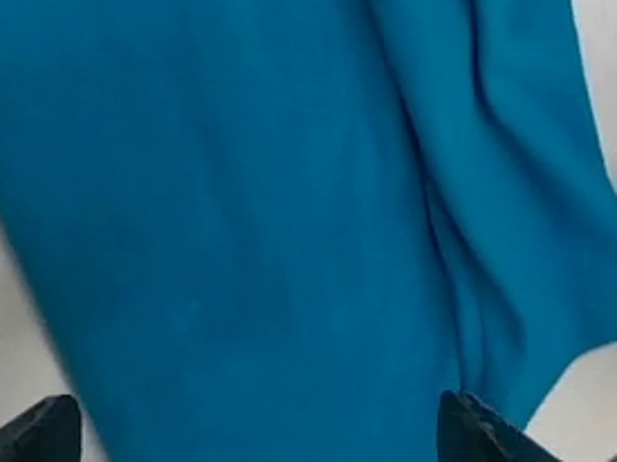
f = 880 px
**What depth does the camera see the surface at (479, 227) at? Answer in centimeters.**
26.2 cm

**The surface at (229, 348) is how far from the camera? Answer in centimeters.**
22.1 cm

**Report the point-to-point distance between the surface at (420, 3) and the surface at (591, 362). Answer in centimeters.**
15.9 cm

